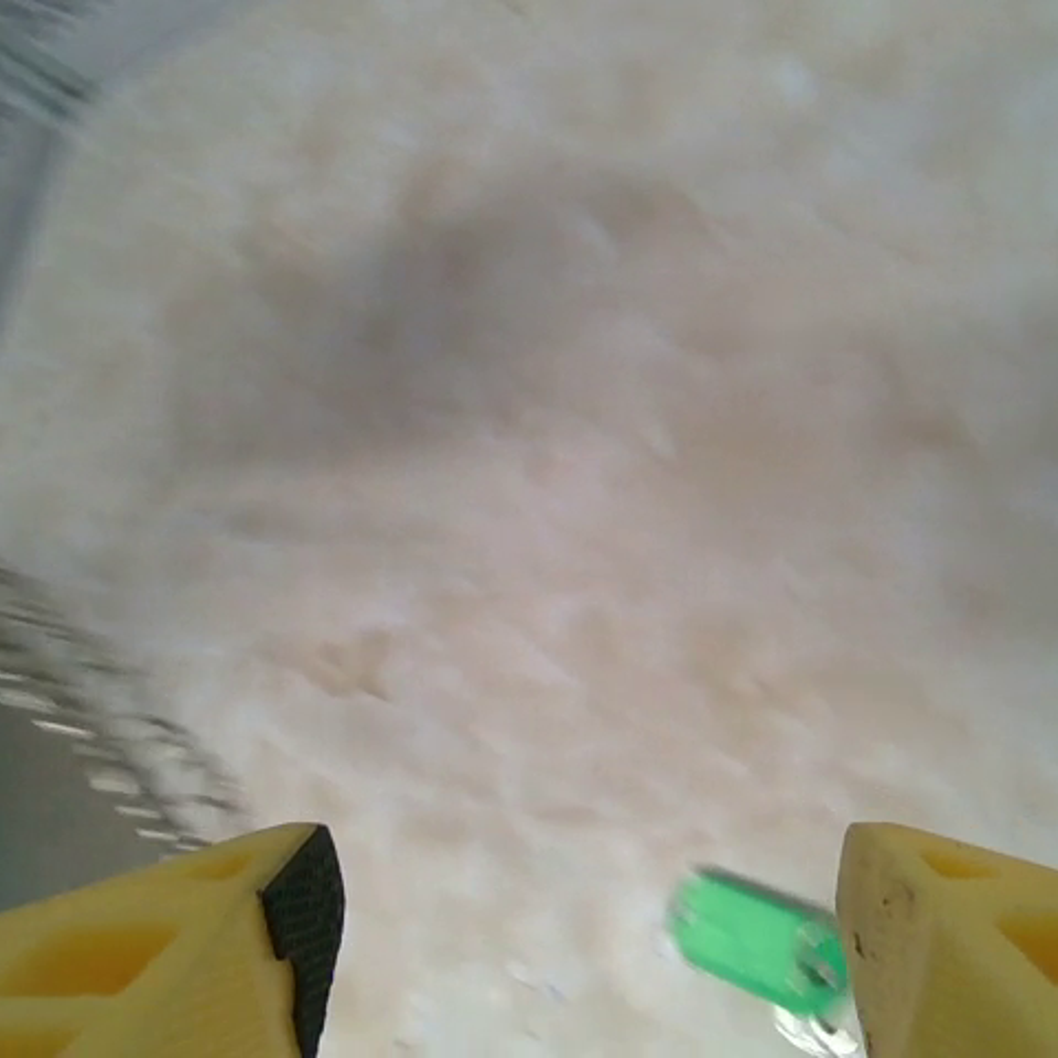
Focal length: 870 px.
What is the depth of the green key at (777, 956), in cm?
20.9
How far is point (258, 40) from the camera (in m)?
0.554
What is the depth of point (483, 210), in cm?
36.6
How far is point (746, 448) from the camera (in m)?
0.259
